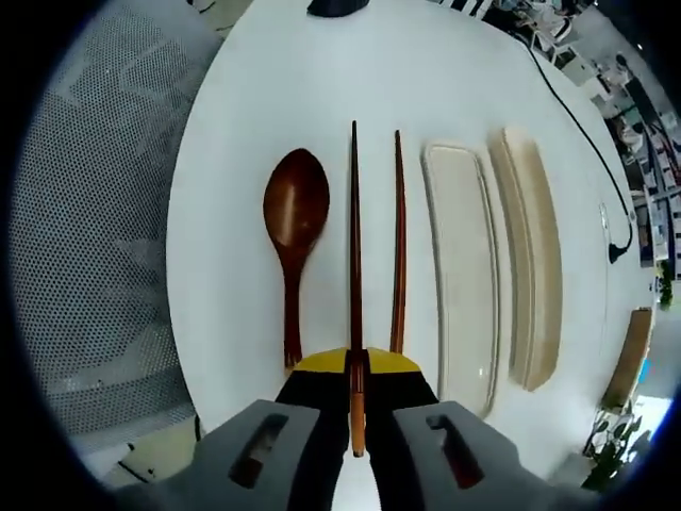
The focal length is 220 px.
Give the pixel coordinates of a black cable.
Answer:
(564, 106)

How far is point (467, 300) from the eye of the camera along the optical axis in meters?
0.15

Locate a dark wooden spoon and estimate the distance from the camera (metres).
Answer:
[294,229], 0.127 metres

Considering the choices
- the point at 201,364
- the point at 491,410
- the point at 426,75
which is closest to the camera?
the point at 201,364

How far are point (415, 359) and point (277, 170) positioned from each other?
0.508 feet

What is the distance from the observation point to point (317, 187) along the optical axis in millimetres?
130

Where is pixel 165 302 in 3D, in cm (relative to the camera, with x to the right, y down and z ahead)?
(-14.4, 4.2, 12.5)

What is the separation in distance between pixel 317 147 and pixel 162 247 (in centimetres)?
14.3

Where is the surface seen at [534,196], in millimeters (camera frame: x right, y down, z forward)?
(172, -50, 157)

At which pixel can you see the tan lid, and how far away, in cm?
(532, 256), 15.2 cm

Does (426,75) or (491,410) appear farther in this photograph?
(426,75)

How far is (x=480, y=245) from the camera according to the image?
155 mm

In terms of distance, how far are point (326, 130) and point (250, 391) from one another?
197mm

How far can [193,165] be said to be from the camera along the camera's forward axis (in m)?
0.14

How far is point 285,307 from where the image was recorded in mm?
128

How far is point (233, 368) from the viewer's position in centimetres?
12.3

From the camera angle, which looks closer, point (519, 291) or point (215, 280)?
point (215, 280)

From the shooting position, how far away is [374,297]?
14.1 cm

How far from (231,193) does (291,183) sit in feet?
0.16

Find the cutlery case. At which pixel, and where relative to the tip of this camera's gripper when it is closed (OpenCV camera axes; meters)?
(460, 266), offset (0.067, -0.043, 0.023)

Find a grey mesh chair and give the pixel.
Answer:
[85,213]

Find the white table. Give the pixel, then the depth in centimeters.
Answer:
[255,96], 14.8 centimeters

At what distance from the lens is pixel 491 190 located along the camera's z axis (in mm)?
162
